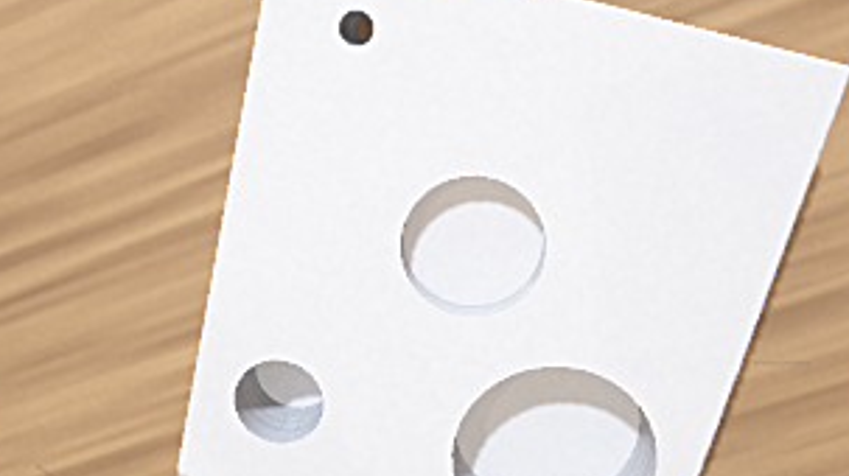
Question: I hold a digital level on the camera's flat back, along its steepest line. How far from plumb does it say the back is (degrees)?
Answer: 76

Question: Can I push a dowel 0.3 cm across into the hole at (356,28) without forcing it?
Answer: Yep.

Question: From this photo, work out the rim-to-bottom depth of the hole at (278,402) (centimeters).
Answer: 1.2

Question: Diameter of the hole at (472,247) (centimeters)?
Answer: 2.0

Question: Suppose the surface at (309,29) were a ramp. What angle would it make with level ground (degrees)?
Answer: 0

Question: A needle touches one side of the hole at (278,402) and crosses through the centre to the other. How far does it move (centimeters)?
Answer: 1.3

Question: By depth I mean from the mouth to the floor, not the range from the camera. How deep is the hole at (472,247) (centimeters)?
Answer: 0.5

